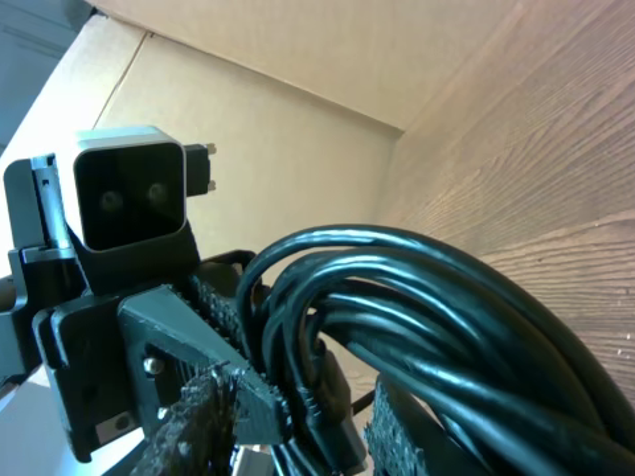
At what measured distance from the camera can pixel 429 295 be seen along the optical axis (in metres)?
0.086

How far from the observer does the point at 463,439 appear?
77 millimetres

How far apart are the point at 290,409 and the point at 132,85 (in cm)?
101.2

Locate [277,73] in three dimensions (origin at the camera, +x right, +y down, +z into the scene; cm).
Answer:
(-8.8, -36.0, 93.5)

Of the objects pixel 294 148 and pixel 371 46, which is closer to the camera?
pixel 371 46

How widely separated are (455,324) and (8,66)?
342.5cm

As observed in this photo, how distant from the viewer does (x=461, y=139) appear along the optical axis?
62.8 centimetres

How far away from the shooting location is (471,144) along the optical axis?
0.584 meters

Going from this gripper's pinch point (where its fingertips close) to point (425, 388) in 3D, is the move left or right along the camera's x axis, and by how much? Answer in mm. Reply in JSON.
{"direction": "right", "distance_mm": 23}

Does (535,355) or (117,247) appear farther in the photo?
(117,247)

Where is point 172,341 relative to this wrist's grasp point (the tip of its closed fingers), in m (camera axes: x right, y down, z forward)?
(-0.048, 0.002, 0.053)

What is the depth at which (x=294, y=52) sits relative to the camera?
33.25 inches

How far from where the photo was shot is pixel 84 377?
0.164m

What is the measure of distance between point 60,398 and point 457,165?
0.565 m

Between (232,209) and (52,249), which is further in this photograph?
(232,209)

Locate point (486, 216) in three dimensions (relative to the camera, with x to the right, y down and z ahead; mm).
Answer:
(188, -24, 481)

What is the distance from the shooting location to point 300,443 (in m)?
0.126

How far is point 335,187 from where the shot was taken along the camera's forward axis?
1.010 metres

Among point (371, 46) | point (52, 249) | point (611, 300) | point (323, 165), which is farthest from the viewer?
point (323, 165)

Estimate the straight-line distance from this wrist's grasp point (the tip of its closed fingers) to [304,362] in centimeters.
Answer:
2.4

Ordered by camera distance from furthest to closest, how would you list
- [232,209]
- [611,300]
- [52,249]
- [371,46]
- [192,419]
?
[232,209] → [371,46] → [611,300] → [52,249] → [192,419]

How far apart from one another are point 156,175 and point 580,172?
1.088ft

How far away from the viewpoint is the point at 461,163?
0.600 m

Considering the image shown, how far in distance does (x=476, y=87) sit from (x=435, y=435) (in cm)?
65.4

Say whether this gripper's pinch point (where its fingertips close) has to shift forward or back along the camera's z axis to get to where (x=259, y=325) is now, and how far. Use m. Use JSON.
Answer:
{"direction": "forward", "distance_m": 0.038}

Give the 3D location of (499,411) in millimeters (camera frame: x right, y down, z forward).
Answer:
(31, 29, 72)

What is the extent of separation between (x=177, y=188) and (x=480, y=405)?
0.142m
